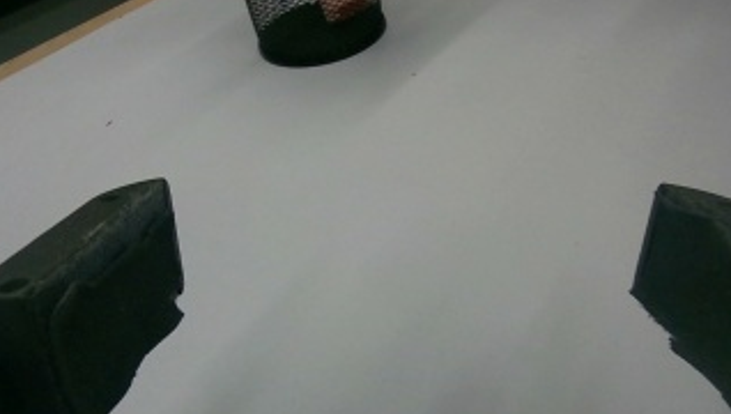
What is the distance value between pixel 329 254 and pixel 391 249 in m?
0.024

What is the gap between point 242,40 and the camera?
13.73 inches

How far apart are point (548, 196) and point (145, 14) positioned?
375 millimetres

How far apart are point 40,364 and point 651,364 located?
0.146 meters

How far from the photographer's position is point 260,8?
29.5cm

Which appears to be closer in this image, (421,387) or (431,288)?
(421,387)

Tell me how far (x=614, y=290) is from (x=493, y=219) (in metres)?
0.050

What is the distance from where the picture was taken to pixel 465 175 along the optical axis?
0.688 feet

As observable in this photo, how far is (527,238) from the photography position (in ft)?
0.589

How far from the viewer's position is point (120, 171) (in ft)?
0.836

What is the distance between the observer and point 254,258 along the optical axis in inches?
7.67

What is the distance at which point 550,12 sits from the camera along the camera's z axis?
30.3 cm

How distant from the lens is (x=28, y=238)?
22.7 cm

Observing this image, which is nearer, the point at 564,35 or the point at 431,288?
the point at 431,288

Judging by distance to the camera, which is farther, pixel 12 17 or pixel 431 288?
pixel 12 17

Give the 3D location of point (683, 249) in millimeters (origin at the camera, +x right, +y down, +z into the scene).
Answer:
(50, 7, 77)

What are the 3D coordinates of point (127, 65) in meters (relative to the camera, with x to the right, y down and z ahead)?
(-0.164, -0.097, 0.349)

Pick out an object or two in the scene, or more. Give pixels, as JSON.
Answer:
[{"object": "black mesh cup", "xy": [313, 1]}]
